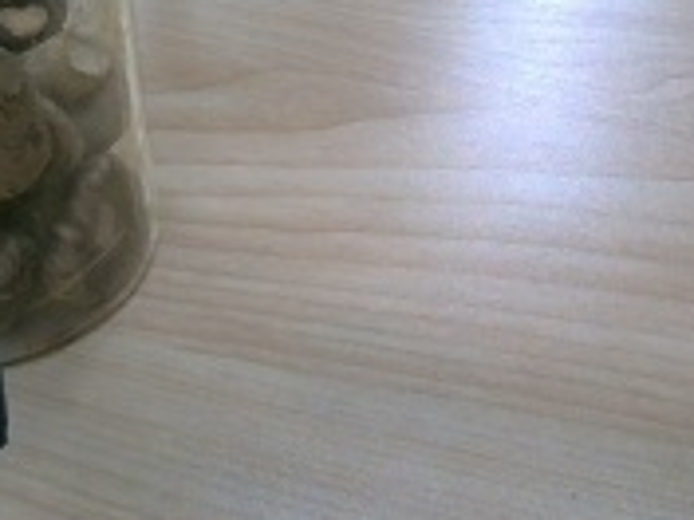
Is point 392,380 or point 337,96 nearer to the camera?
point 392,380

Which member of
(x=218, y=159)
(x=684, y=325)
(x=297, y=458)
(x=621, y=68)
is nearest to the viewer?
(x=297, y=458)

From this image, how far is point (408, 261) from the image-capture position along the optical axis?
167mm

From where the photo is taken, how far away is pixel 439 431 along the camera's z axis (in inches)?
5.63

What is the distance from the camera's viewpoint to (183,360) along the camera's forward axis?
149mm

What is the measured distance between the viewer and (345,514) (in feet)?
0.433

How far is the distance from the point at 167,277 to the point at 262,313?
20mm

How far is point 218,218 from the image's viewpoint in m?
0.173

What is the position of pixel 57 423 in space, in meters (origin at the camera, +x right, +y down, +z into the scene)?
(-0.047, 0.026, 0.139)

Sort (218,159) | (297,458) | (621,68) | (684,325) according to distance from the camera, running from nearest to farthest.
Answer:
(297,458) → (684,325) → (218,159) → (621,68)

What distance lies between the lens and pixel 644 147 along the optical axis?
195mm

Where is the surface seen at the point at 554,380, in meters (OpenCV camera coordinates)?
(0.036, 0.021, 0.151)

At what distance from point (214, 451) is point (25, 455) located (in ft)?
0.097

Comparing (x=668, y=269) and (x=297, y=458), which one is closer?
(x=297, y=458)

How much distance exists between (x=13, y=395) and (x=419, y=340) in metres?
0.070

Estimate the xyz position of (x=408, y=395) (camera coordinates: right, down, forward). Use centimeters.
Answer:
(1.0, 2.3, 14.7)

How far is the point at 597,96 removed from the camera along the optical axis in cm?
20.7

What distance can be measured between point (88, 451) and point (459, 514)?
0.059 meters

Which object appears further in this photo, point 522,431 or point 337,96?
point 337,96

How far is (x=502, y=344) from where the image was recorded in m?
0.156

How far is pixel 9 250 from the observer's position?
13.0 centimetres

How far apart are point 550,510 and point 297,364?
4.7 cm

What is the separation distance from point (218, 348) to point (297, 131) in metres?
0.061
